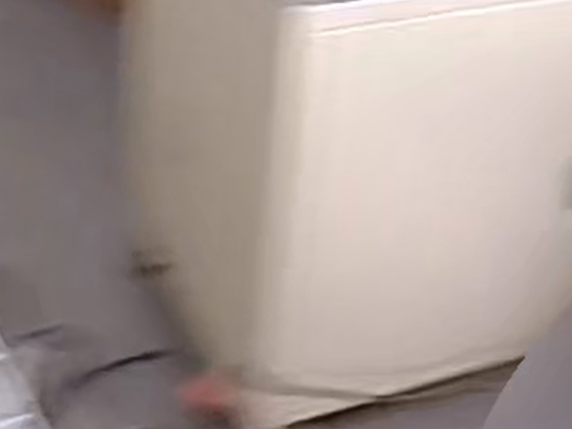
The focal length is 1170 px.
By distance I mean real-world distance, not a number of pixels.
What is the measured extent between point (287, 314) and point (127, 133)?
0.427 metres

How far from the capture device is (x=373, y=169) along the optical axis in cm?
135.4

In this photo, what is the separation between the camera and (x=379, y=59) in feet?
4.182

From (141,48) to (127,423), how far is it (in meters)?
0.524

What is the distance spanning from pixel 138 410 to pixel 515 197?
1.978 feet

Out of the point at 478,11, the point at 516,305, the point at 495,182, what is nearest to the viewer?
the point at 478,11

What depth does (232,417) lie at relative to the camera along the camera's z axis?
156.1 cm

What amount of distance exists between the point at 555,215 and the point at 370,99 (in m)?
0.385

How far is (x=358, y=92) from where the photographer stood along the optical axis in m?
1.282

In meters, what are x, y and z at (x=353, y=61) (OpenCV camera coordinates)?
(0.073, -0.165, 1.255)

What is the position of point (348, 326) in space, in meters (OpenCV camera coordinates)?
(0.079, 0.140, 1.493)

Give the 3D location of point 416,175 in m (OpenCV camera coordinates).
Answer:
(0.157, -0.047, 1.409)

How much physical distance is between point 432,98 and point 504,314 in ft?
1.336

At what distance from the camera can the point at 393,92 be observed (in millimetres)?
1318

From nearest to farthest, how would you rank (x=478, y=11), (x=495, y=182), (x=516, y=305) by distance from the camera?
1. (x=478, y=11)
2. (x=495, y=182)
3. (x=516, y=305)

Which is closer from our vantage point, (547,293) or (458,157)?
(458,157)

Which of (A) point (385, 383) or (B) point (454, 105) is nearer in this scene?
(B) point (454, 105)

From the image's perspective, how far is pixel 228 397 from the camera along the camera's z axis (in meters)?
1.558

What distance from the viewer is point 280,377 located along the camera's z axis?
1.482 m

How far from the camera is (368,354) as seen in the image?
5.057 feet

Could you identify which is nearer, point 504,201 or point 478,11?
point 478,11

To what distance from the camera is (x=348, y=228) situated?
1.388 m

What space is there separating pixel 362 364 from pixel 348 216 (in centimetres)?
26.0
